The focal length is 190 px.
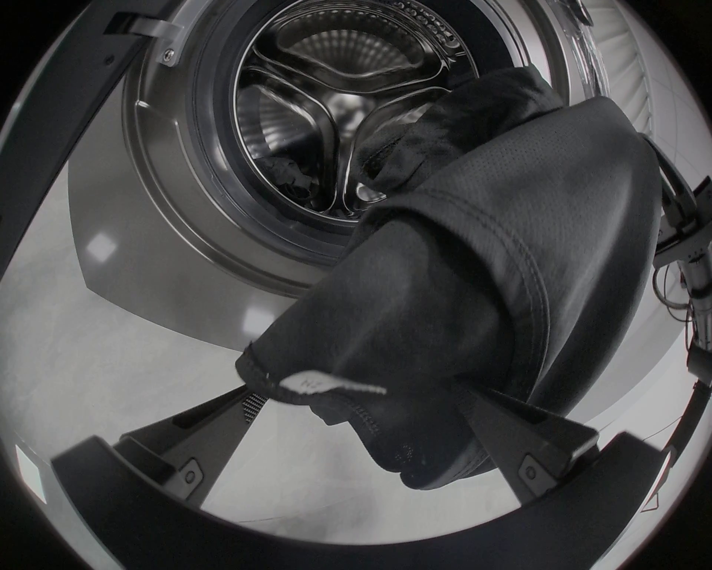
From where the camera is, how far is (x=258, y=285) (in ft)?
0.754

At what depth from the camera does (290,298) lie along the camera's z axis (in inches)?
10.24

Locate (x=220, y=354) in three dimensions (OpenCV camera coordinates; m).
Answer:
(-0.279, 0.143, 0.333)

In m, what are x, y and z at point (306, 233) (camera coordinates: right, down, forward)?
(-0.056, -0.058, 0.209)

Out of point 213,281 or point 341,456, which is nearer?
point 213,281

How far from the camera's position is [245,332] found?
305 millimetres

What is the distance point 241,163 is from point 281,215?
0.250 feet

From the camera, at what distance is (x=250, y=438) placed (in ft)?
0.904

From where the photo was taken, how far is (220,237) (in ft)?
0.573

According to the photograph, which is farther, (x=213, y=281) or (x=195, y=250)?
(x=213, y=281)

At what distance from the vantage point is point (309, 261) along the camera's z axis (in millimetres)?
224

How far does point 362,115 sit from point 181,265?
1.363ft

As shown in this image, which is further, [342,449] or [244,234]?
[342,449]

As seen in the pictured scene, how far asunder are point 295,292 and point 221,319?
0.142 m

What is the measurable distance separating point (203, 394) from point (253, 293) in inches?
9.36

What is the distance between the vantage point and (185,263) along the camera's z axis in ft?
0.596

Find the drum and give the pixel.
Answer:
(340, 89)

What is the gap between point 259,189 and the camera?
0.655 feet
